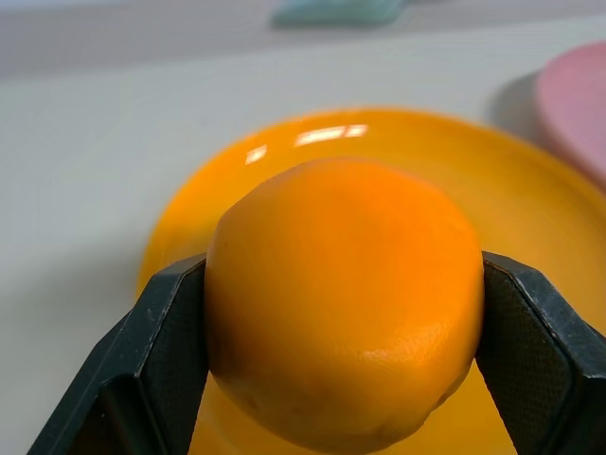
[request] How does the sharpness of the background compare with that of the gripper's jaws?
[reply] The background is noticeably more blurred than the gripper's jaws.
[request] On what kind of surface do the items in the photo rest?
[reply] A plain, light-coloured tabletop.
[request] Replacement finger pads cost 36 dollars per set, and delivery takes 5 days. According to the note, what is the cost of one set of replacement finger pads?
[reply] One set of replacement finger pads costs 36 dollars.
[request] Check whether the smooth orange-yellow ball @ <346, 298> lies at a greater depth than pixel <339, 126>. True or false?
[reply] False.
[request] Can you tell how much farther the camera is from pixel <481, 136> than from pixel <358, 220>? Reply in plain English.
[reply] Pixel <481, 136> sits deeper in the scene than pixel <358, 220>, by 125 millimeters.
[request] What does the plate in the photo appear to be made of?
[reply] The plate appears to be made of smooth, glossy plastic.
